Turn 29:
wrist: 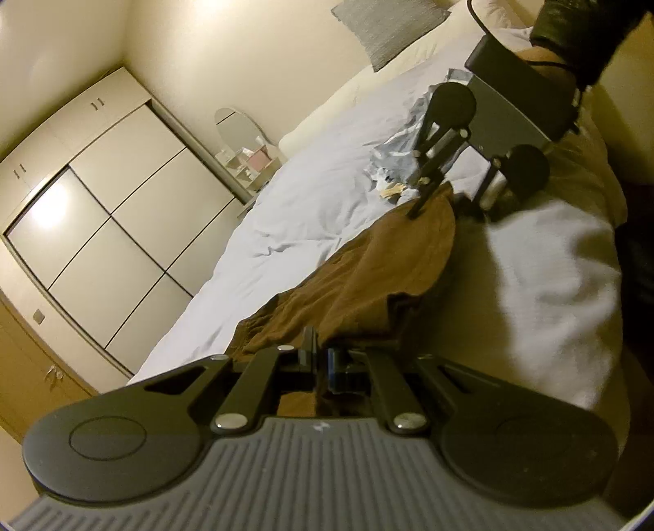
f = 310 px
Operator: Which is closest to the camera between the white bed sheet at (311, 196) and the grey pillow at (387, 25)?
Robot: the white bed sheet
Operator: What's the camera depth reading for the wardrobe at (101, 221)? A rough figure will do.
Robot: 2.0 m
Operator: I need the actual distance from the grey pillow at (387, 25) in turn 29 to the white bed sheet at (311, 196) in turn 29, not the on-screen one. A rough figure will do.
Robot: 0.9 m
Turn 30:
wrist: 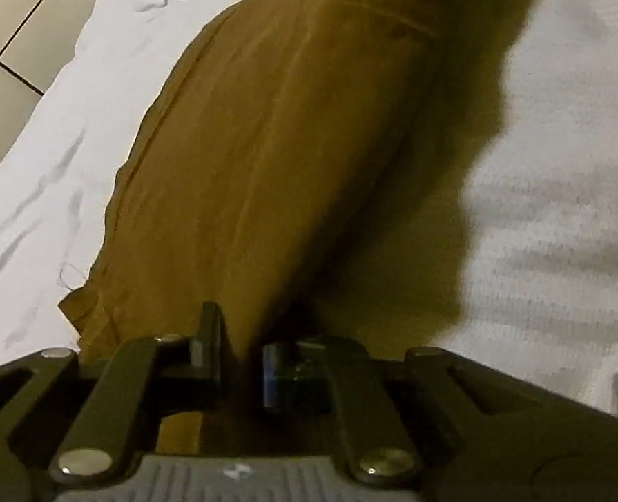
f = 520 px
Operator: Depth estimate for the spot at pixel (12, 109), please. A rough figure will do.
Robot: 2.0 m
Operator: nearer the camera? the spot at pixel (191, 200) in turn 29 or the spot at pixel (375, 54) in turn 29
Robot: the spot at pixel (375, 54) in turn 29
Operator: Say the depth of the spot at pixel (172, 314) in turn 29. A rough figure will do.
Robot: 2.2 m
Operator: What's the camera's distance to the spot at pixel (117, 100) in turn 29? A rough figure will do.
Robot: 2.1 m
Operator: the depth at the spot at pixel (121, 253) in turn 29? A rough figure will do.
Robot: 2.0 m
